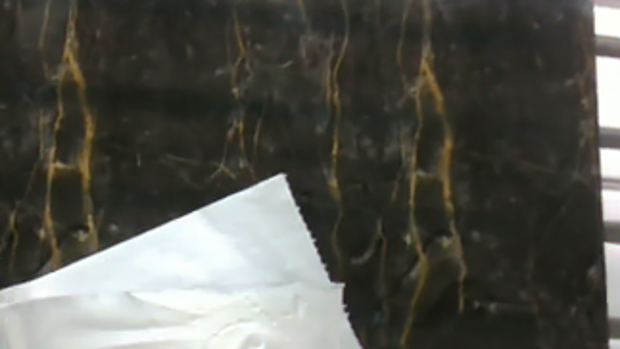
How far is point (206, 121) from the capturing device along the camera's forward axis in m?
0.336

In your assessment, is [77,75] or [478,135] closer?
[77,75]

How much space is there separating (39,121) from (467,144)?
17.0cm

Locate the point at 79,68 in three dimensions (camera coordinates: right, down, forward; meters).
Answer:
(-0.089, -0.041, 0.327)

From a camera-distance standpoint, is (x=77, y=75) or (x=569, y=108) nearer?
(x=77, y=75)

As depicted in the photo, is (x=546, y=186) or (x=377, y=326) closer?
(x=377, y=326)

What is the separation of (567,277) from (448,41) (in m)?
0.105

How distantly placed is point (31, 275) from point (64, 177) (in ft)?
0.127

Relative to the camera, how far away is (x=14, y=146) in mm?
318

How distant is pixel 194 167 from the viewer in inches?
13.09

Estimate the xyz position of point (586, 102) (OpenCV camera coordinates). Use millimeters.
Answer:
(111, -29, 372)

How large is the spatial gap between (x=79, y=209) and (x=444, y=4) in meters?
0.169

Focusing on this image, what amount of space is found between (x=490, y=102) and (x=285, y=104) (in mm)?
84

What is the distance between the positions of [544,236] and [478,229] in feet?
0.088

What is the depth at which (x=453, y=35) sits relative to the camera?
363mm

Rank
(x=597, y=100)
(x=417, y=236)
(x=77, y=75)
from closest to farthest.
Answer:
(x=77, y=75)
(x=417, y=236)
(x=597, y=100)

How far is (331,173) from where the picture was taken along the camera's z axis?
1.131 feet

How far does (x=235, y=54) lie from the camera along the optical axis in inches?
13.45

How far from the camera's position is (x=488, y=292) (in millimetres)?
353

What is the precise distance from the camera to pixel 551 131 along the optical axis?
36.7cm

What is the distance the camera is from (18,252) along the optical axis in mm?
314

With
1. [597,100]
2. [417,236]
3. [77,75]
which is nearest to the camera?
[77,75]

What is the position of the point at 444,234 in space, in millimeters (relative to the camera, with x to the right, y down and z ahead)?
(52, 24, 352)
